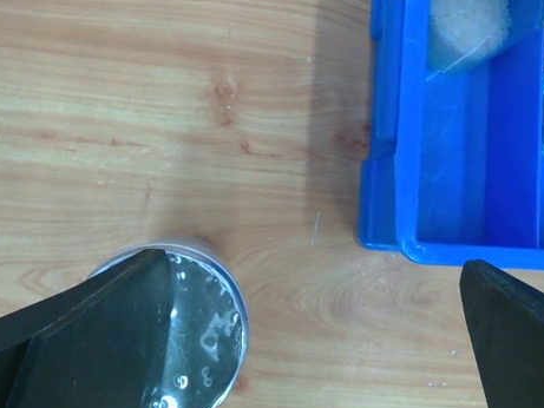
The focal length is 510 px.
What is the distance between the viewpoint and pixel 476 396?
32.6 cm

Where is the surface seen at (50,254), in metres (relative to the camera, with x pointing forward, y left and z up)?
(0.299, 0.125, -0.028)

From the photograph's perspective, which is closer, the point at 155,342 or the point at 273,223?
the point at 155,342

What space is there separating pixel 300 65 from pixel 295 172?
69mm

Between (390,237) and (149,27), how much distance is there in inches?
7.47

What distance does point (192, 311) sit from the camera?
0.524 ft

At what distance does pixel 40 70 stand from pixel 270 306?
0.631 feet

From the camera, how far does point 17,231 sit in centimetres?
29.7

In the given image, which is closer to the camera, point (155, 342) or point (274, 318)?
point (155, 342)

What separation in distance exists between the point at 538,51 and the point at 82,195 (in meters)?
0.28

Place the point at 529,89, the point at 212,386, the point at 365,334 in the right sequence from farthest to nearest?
the point at 365,334
the point at 529,89
the point at 212,386

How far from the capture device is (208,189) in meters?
0.31

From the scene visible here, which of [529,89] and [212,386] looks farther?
[529,89]

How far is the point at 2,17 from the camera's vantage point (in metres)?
0.30

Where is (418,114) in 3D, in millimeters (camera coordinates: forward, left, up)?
(242, -71, 43)

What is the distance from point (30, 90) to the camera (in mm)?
302

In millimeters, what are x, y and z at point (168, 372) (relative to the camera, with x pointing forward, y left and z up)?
(157, 31, -51)

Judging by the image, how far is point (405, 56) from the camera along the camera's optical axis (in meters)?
0.24

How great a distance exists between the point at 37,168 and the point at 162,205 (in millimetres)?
72

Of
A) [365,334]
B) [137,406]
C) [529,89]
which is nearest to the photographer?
[137,406]

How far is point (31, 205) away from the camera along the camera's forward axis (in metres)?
0.30

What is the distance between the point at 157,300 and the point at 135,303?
0.69 inches

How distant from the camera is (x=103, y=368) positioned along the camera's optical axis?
4.34 inches
